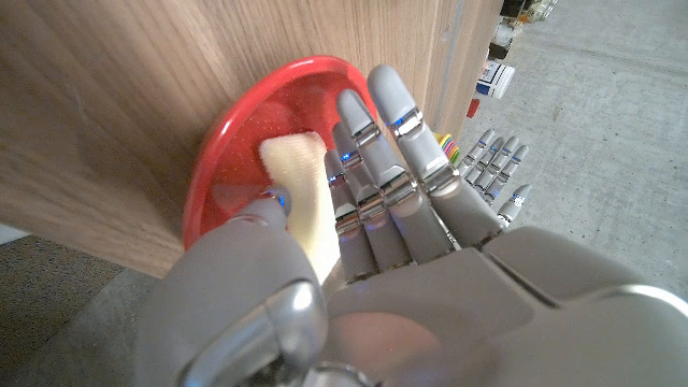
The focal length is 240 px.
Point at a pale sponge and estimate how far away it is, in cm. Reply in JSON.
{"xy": [292, 154], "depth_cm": 16.8}
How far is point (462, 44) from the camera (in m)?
0.434
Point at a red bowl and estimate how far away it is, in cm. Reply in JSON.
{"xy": [285, 106], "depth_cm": 16.5}
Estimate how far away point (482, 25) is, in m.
0.470
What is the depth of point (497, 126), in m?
1.080
